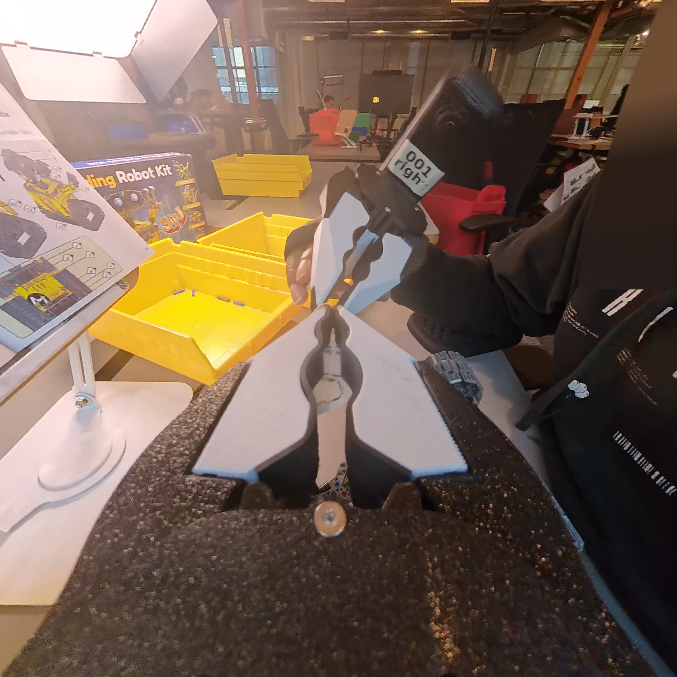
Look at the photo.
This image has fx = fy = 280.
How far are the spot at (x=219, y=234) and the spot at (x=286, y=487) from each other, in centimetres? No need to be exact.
That's roughly 61 centimetres.
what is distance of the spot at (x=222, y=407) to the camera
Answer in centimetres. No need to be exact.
It's roughly 8 centimetres from the lens.
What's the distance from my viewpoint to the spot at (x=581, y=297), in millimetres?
It's 282 millimetres away.
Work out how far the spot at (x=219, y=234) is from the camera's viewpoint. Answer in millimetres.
578 millimetres.
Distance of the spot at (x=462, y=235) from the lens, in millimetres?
1048 millimetres.
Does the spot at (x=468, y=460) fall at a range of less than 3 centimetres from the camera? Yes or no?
No.
